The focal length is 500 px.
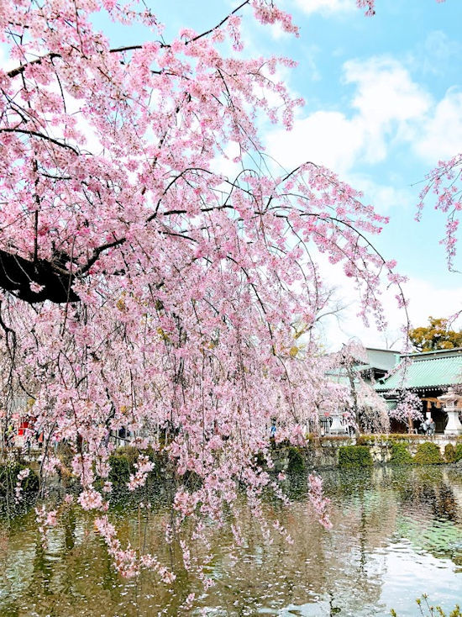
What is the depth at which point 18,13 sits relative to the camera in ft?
7.46

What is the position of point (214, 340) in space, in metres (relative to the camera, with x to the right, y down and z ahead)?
(-0.14, 0.28, 4.29)

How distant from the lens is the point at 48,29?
2352 mm

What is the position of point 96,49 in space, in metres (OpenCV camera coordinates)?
(-0.66, -1.27, 2.45)

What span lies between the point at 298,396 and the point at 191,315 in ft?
4.51

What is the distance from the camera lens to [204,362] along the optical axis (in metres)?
4.46

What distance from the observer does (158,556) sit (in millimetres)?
6941

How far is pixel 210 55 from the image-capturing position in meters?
2.95

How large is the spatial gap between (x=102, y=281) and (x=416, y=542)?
263 inches

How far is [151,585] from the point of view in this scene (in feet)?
19.4

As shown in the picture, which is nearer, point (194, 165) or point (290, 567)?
point (194, 165)

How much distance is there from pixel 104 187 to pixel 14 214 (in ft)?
2.77

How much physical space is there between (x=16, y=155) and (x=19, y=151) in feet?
0.19

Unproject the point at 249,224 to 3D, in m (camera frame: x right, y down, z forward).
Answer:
(0.14, -0.62, 3.67)

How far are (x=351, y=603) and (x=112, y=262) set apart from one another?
180 inches

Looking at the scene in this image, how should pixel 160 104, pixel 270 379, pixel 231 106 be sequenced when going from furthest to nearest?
pixel 270 379 > pixel 160 104 > pixel 231 106

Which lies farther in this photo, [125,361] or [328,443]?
[328,443]

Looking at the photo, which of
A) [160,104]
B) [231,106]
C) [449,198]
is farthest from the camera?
[449,198]

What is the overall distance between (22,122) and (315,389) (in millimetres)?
16339

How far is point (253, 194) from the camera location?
328cm

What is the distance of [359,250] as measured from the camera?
413 cm

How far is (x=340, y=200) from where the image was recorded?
4117 millimetres

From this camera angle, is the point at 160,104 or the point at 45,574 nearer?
the point at 160,104
